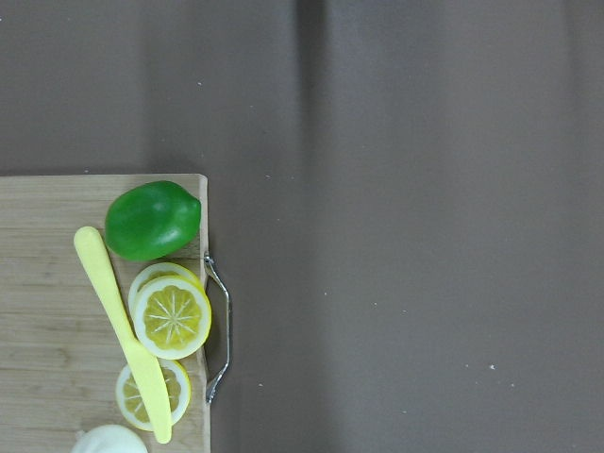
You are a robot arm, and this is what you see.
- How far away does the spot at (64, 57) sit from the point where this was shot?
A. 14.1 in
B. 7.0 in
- A.
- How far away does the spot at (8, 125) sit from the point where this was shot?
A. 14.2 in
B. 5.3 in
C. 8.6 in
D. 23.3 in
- A.
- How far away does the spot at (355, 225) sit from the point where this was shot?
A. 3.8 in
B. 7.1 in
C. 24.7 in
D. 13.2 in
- D.
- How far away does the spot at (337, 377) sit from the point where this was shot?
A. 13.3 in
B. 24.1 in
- A.
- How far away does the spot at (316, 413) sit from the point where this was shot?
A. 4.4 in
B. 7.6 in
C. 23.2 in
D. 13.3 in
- D.
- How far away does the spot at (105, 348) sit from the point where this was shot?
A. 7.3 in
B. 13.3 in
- B.
